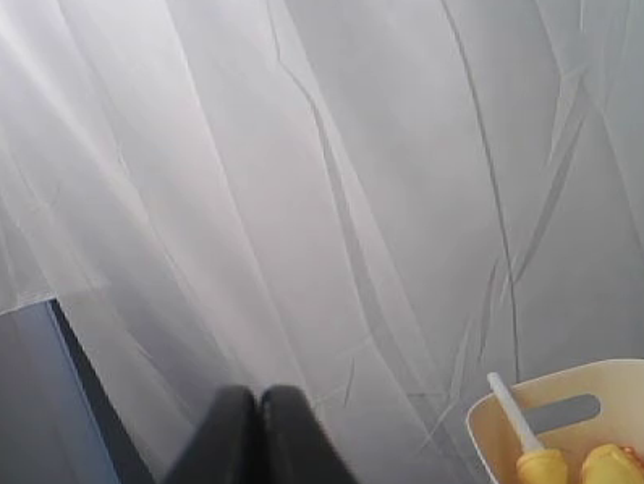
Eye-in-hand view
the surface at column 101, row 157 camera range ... 92.0 cm
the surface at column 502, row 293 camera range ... 92.0 cm
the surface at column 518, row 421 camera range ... 74.1 cm
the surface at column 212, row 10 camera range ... 85.9 cm
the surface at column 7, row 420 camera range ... 110.6 cm
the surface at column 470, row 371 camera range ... 94.8 cm
